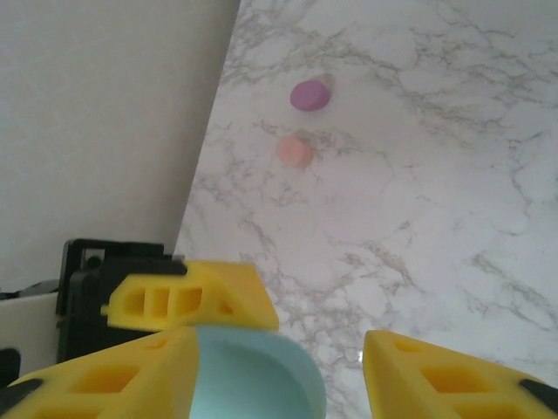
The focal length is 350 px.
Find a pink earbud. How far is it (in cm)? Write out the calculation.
Pixel: (309, 95)
Endpoints: (290, 95), (330, 95)
Size in pixels = 330 - 290 = 40 px
True size ~ 6.2 cm
Depth = focal length * true size / size in pixels = 350 * 6.2 / 40 = 54.2 cm
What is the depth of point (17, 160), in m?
0.548
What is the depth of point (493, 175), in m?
0.351
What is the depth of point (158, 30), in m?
0.662
